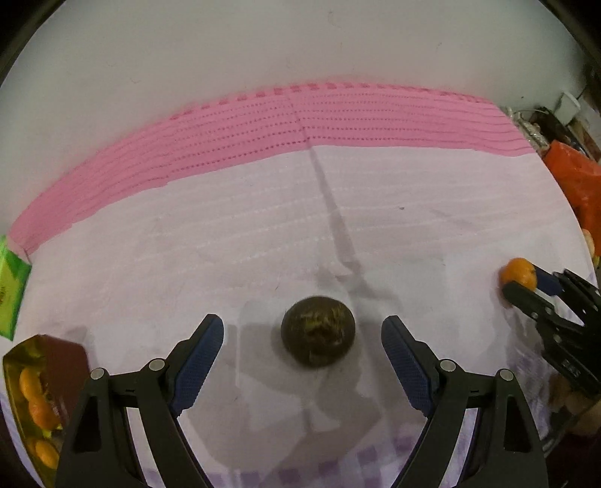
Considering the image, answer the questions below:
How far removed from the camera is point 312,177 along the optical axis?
205 mm

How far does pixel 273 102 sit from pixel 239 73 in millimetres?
69

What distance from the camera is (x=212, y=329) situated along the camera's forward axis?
0.100m

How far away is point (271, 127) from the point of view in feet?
0.785

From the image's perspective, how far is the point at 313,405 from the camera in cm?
12.7

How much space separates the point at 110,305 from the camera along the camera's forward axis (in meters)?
0.153

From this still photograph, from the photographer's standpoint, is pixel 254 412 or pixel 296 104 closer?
pixel 254 412

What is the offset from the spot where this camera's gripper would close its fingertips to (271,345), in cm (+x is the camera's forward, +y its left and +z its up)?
(1.5, 1.9, -2.6)

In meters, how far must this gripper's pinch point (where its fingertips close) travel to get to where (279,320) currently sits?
0.028

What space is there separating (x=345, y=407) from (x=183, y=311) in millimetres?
134

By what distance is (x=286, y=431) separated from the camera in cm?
11.9

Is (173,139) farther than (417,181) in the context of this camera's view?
Yes

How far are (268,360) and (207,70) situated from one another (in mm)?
343

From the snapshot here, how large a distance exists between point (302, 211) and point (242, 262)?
6.4 centimetres

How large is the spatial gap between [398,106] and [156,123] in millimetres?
362

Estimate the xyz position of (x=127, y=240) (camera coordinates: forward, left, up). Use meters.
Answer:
(0.180, 0.170, 0.014)

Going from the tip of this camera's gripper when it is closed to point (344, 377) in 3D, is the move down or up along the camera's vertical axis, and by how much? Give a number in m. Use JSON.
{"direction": "down", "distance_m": 0.046}

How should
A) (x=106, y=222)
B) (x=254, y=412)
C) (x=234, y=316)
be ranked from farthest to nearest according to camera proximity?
(x=106, y=222), (x=234, y=316), (x=254, y=412)

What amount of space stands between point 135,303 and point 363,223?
20.2 cm

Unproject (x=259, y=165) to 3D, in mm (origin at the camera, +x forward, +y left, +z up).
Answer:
(213, 40, 87)

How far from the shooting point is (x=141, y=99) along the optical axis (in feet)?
0.707

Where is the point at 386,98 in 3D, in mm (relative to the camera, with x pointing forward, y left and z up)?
(268, -127, 229)

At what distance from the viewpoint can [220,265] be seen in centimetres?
17.0

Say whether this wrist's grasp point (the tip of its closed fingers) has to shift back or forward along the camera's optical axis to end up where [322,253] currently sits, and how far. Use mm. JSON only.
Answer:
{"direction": "forward", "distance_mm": 42}

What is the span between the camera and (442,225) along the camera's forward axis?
0.597 ft

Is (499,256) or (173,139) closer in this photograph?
(499,256)

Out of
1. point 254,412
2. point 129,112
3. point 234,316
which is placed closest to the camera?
point 254,412
